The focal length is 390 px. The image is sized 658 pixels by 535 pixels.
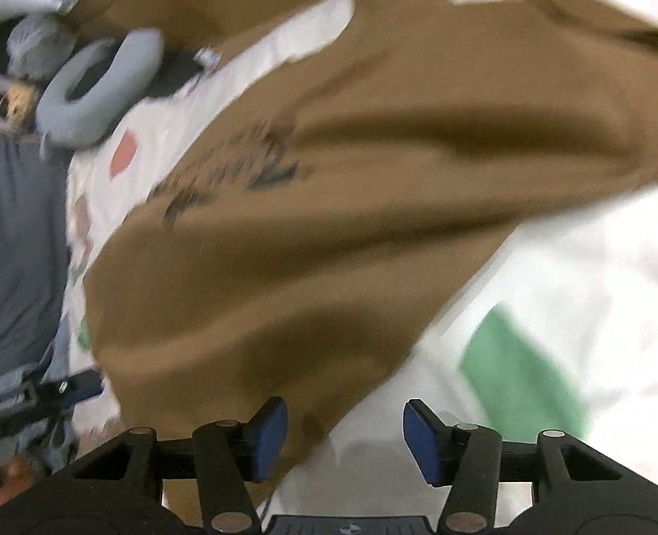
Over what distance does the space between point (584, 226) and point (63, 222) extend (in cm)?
82.4

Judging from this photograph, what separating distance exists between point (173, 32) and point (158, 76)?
0.143 metres

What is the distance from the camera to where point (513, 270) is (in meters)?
0.154

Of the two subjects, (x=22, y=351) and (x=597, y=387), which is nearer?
(x=597, y=387)

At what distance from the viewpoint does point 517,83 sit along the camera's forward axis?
0.177m

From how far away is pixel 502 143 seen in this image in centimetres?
17.6

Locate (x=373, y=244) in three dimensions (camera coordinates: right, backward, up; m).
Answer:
(0.021, -0.193, 0.011)

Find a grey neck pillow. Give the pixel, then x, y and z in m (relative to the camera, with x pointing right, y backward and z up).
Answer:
[94, 90], at (-0.399, -0.541, 0.313)

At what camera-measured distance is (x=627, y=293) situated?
0.120 m

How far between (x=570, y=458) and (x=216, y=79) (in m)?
0.547

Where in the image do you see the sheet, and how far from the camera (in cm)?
(624,298), 12.0 cm

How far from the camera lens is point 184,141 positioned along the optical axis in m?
0.463

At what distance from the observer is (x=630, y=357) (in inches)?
4.37

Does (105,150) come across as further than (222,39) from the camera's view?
No

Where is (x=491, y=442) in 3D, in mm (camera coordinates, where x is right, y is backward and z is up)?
(36, -77, -38)

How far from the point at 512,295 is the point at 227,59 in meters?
0.615

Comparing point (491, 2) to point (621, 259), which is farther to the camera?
point (491, 2)

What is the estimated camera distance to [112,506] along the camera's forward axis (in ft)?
0.167

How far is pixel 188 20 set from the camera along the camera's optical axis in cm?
61.2
